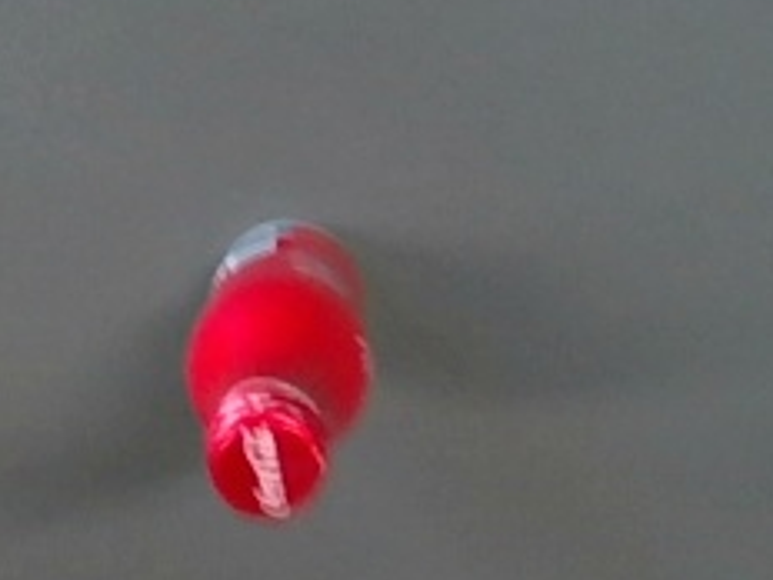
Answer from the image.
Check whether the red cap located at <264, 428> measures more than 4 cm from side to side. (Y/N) N
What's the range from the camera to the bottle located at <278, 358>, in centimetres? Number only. 31.4
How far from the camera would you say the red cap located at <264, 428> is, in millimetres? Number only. 279
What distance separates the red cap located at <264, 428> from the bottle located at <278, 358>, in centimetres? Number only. 3.8
